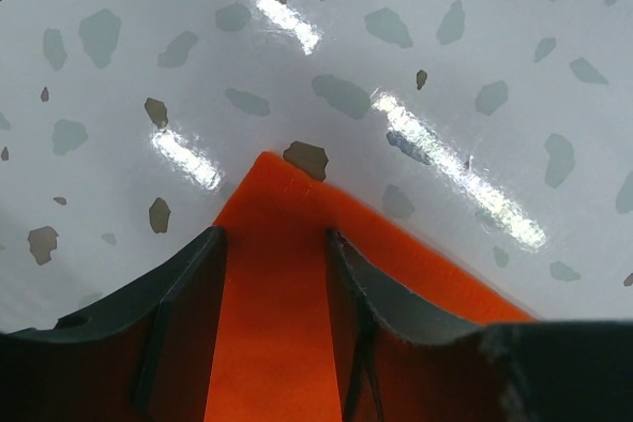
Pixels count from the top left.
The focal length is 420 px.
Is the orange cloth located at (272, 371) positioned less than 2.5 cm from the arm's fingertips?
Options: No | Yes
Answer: No
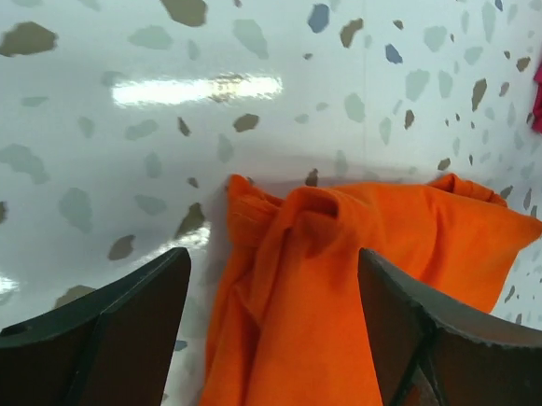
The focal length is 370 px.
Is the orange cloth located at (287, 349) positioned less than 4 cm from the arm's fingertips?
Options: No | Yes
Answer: No
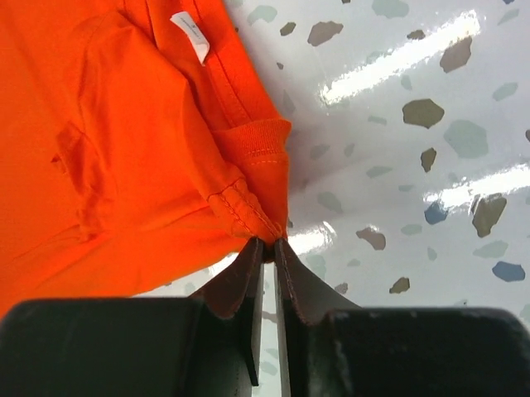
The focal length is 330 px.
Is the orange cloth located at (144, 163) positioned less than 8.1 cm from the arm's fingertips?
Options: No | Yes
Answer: No
